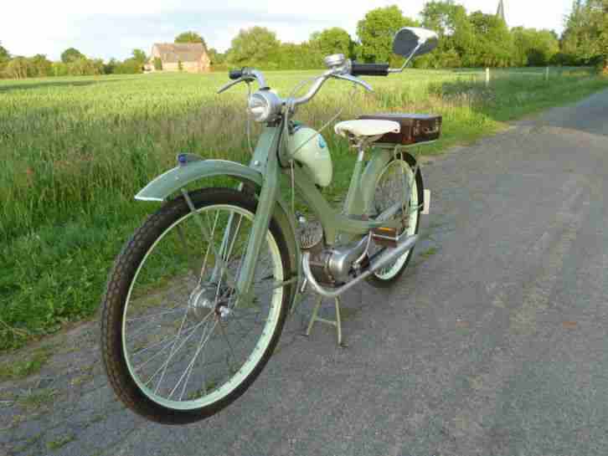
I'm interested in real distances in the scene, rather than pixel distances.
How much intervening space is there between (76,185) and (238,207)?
137 inches

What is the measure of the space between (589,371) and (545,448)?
0.69m

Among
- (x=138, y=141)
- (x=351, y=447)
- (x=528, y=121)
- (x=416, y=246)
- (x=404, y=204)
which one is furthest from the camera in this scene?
(x=528, y=121)

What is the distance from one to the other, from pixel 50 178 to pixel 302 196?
334 centimetres

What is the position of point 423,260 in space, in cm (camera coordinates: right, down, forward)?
(95, 26, 384)

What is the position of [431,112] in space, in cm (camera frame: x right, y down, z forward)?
(301, -272, 1134)

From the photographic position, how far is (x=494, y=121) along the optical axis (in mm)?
12094

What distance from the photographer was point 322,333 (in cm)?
279

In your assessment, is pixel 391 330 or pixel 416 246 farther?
pixel 416 246

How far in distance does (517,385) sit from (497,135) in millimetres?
9046

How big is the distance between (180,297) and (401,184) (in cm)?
171

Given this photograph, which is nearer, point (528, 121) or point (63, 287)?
point (63, 287)

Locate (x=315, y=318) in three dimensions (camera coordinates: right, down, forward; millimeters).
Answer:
(64, 515, 2742)

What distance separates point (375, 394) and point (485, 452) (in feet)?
1.73

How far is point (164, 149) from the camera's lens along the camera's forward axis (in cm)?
571

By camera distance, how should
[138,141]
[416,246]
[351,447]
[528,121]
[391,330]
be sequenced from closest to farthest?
[351,447]
[391,330]
[416,246]
[138,141]
[528,121]

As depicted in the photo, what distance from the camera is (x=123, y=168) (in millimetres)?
5137

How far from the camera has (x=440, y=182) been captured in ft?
20.8

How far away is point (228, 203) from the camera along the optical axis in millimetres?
1967

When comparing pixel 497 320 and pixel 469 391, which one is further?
pixel 497 320

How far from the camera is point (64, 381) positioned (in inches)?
92.6

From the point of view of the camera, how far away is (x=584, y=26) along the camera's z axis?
117 feet

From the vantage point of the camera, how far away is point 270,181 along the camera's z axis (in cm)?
210
